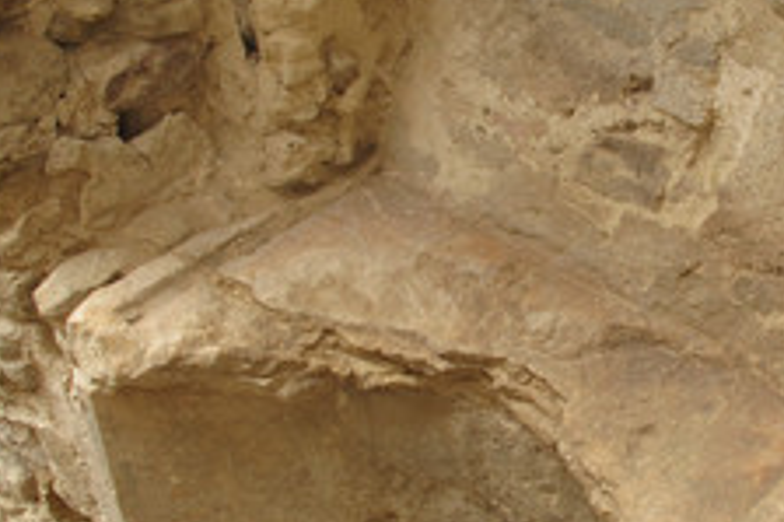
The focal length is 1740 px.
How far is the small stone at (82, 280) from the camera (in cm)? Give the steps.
Endpoints: (34, 308), (121, 248)
Actual span ≈ 22.3 cm
Span in the image = √((121 - 34)² + (308 - 248)²) = 106 px
Depth = focal length × actual span / span in the image = 1740 × 22.3 / 106 = 366.1 cm
